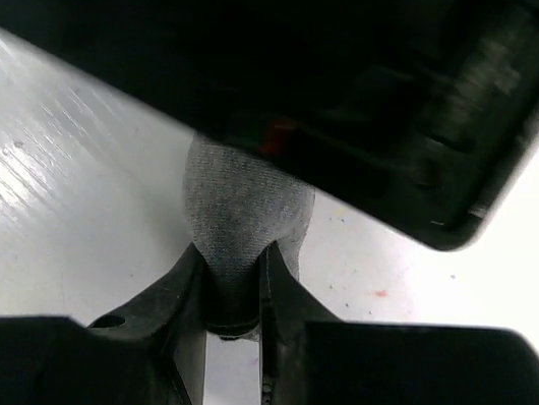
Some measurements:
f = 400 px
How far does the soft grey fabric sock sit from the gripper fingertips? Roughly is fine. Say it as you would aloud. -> thirty-four millimetres
